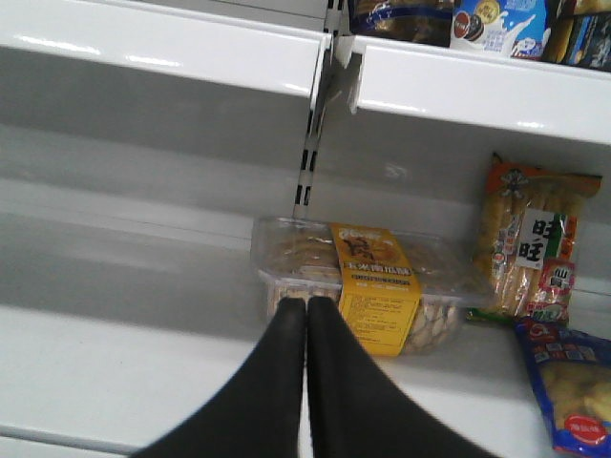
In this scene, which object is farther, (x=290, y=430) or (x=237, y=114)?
(x=237, y=114)

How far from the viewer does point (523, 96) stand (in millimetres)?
209

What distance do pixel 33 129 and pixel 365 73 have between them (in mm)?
557

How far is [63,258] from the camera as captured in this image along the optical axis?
0.565 m

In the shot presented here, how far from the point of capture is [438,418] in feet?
1.352

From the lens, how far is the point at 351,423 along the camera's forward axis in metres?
0.066

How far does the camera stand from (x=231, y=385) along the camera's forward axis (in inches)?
3.06

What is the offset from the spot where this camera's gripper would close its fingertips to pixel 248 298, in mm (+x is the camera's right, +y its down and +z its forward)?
(-67, 66, 426)

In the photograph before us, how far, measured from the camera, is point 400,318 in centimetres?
44.0

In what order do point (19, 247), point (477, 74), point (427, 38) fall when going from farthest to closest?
point (19, 247) > point (427, 38) > point (477, 74)

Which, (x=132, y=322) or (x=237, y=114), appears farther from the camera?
(x=237, y=114)

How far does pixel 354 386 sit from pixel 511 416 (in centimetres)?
42.2

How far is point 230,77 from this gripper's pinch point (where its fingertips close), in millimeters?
150

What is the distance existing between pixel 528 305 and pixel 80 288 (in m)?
0.508

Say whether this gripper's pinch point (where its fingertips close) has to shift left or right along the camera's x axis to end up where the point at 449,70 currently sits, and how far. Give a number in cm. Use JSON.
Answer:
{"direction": "right", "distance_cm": 6.2}

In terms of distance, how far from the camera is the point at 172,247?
63.0cm

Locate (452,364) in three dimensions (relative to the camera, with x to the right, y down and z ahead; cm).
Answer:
(15.0, 15.3, 48.6)

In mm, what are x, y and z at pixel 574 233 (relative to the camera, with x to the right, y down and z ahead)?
(311, 21, 552)

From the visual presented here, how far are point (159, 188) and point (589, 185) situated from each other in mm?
534

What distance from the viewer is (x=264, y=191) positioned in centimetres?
62.3

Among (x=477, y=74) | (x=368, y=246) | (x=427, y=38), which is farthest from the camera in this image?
(x=368, y=246)

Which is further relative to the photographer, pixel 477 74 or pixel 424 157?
pixel 424 157

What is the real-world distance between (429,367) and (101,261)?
0.395 metres

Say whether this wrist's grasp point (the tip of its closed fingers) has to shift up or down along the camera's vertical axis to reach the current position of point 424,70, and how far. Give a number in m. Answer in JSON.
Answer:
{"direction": "up", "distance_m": 0.094}

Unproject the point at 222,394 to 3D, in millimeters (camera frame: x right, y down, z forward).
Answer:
(-13, 28, 74)

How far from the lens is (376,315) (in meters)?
0.438

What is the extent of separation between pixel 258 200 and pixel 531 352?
364 millimetres
